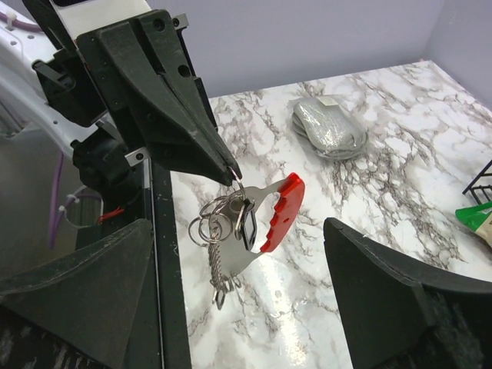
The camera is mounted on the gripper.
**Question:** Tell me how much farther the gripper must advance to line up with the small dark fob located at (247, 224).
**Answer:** about 28 mm

